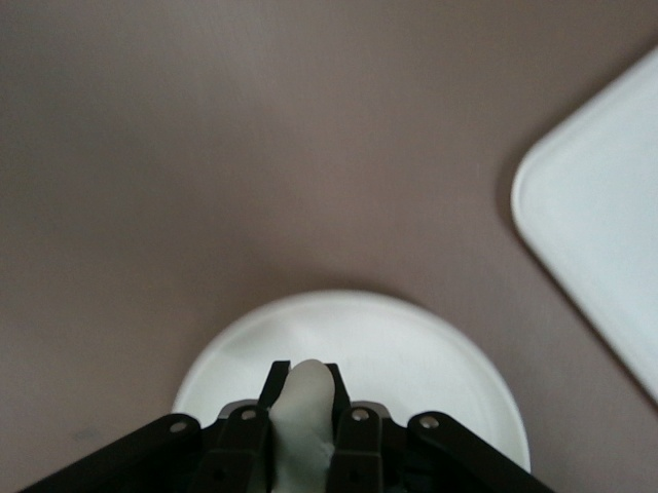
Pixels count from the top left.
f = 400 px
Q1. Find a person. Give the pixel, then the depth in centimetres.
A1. I don't see a person.

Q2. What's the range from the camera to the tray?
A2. Approx. 20.6 cm.

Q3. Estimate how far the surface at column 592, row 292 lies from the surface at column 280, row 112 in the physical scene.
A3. Approx. 19.5 cm.

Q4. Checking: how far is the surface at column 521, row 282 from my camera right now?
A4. Approx. 21.6 cm.

